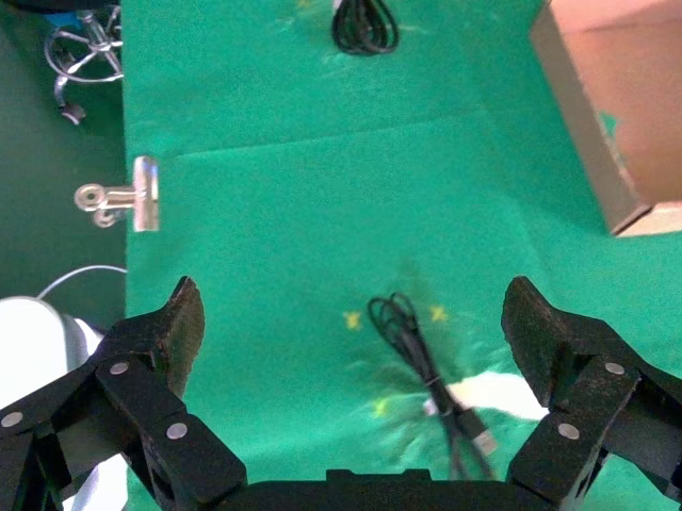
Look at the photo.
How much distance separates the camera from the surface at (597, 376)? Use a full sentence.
Along the camera's viewing axis, the surface at (597, 376) is 3.8 in out.
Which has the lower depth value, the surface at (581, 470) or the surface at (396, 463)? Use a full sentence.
Weighing the surface at (581, 470) against the surface at (396, 463) for camera distance, the nearer is the surface at (581, 470).
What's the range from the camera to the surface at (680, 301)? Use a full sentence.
The depth at the surface at (680, 301) is 15.1 in.
